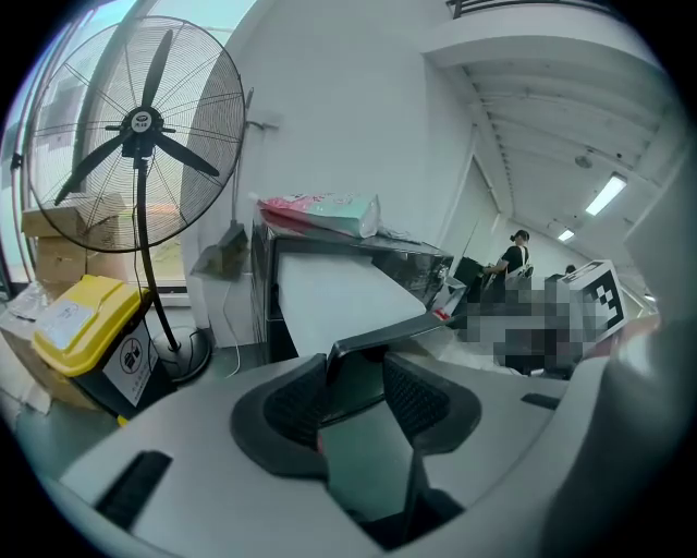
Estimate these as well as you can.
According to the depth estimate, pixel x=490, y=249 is 393 centimetres from the camera.
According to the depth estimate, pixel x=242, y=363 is 75 centimetres from the camera.
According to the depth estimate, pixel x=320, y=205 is 27 centimetres from the camera.
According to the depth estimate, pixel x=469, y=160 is 146 centimetres from the camera.
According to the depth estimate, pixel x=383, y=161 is 98 centimetres from the camera.
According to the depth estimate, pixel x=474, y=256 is 335 centimetres from the camera.
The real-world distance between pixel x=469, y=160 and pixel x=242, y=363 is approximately 285 centimetres.
